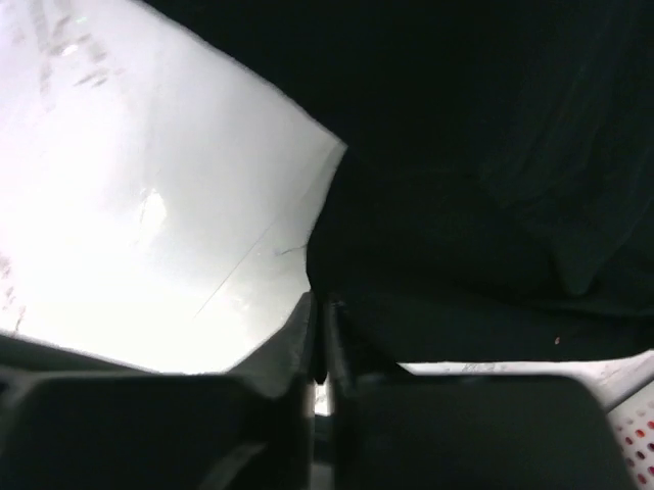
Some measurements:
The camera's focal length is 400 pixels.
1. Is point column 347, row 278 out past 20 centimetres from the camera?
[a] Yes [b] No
b
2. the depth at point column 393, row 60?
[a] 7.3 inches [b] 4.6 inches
b
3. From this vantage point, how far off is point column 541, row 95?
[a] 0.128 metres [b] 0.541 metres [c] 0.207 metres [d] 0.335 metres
a
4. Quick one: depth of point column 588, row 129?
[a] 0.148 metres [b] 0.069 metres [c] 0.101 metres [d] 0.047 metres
a
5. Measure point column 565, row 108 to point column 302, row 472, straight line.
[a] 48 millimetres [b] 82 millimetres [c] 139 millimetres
c
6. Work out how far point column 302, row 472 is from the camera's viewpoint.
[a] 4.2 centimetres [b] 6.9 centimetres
b
